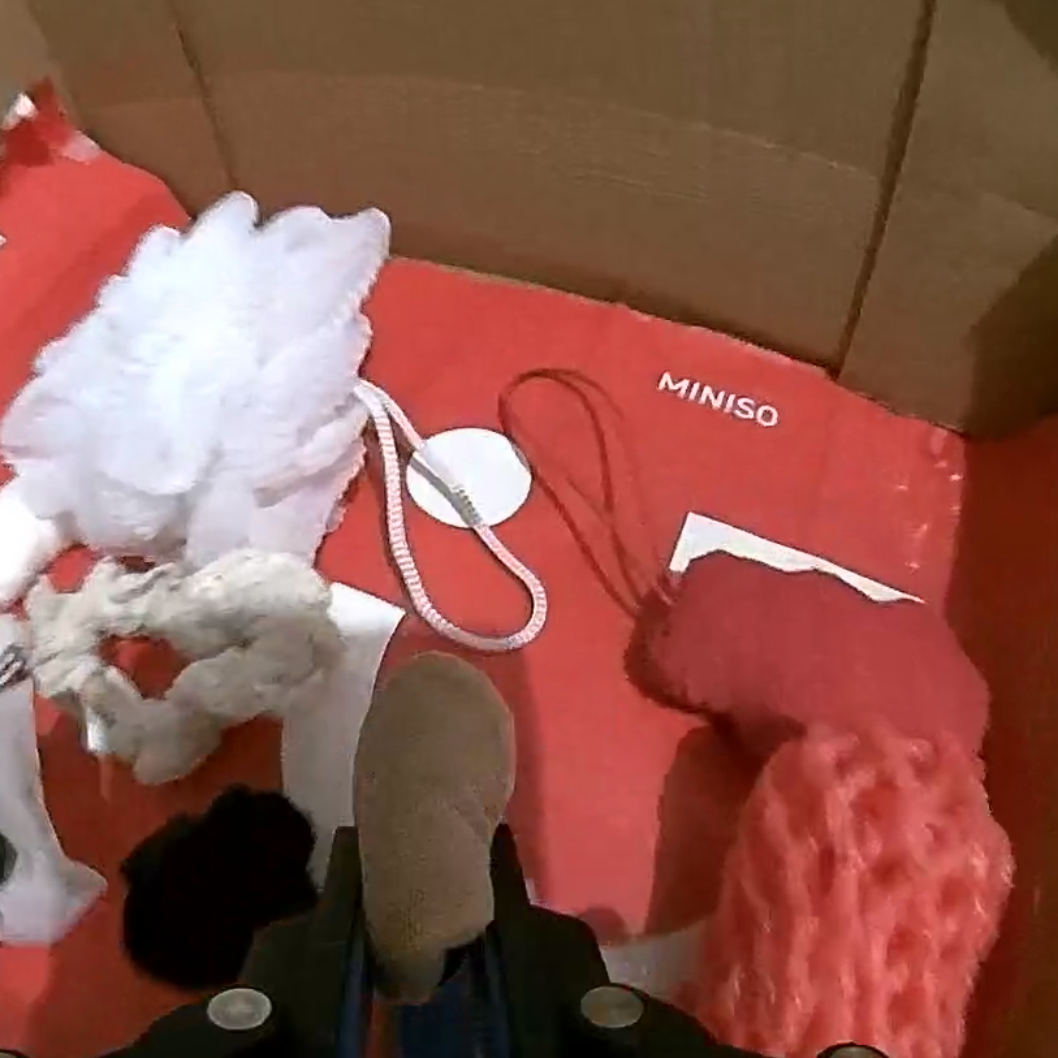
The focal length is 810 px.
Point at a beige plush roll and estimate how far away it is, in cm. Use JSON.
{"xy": [437, 729], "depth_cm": 11.1}
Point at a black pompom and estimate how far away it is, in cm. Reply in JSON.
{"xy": [228, 871], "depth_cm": 13.6}
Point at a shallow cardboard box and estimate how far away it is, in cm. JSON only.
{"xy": [813, 124], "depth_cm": 14.0}
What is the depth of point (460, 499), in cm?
19.8
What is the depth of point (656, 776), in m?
0.163
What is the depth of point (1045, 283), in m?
0.134
